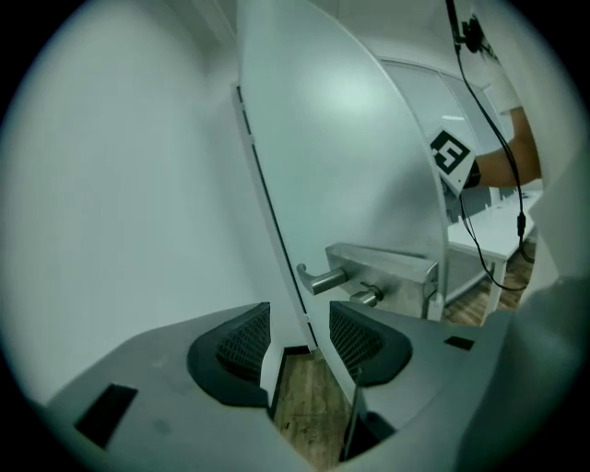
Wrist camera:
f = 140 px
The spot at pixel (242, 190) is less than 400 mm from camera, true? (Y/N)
N
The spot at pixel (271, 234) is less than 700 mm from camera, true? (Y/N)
N
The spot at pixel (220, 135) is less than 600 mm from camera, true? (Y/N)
N
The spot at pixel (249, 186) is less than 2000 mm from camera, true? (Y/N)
Y
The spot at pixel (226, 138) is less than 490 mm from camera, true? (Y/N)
N
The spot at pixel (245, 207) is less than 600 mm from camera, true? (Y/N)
N
